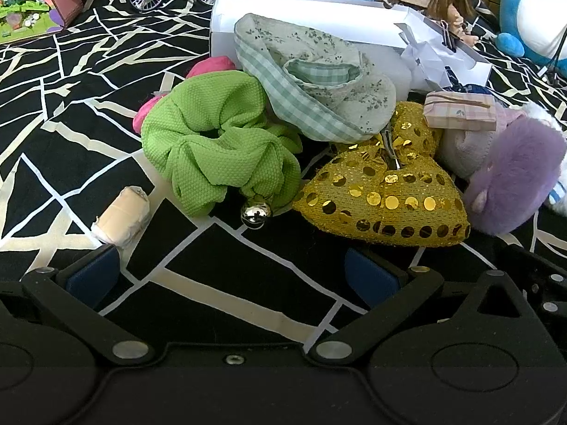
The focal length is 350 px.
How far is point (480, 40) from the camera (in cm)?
48.4
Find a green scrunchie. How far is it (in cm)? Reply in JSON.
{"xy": [218, 147], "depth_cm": 14.8}
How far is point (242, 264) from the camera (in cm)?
15.2
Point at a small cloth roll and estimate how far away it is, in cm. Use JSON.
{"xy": [123, 217], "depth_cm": 16.0}
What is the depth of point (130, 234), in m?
0.158
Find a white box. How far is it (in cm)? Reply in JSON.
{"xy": [311, 17], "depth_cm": 44.2}
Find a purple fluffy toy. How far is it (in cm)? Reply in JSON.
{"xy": [515, 175], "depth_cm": 12.6}
